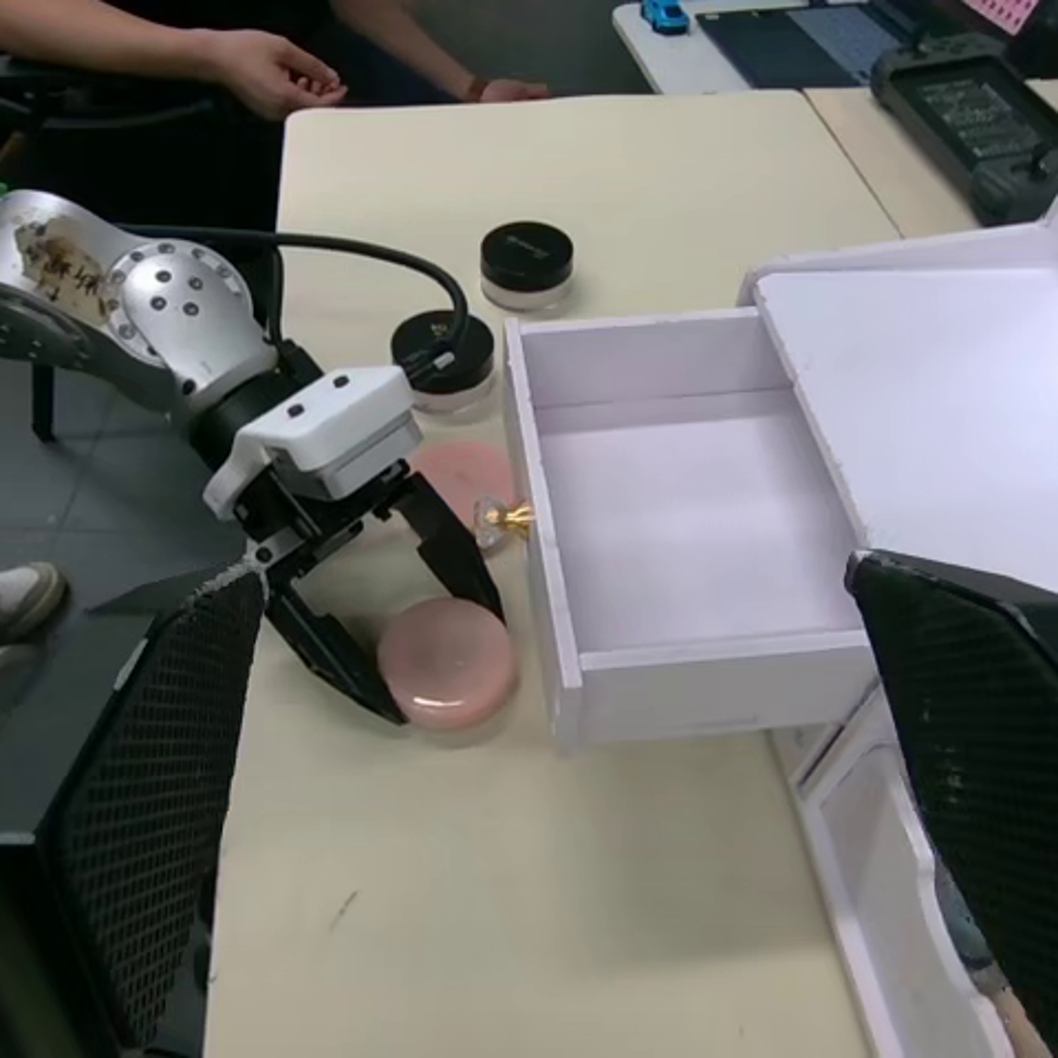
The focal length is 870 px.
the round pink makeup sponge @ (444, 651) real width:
0.051 m
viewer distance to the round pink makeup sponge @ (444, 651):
0.342 m
